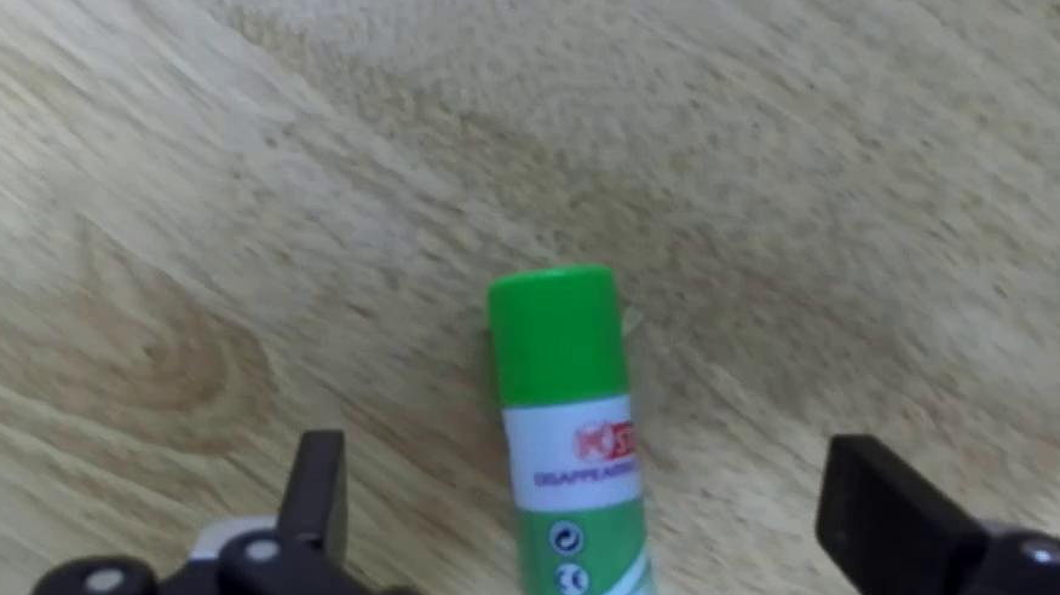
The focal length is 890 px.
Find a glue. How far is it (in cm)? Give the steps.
Pixel: (566, 451)
Edge pixels: (510, 475), (638, 459)
Span in the image = sqrt((638 - 510)^2 + (475 - 459)^2) = 129 px
True span ≈ 2.4 cm
Depth = focal length * true span / span in the image = 890 * 2.4 / 129 = 16.6 cm
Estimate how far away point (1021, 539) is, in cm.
11.7
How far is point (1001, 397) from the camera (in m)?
0.195
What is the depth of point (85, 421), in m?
0.186
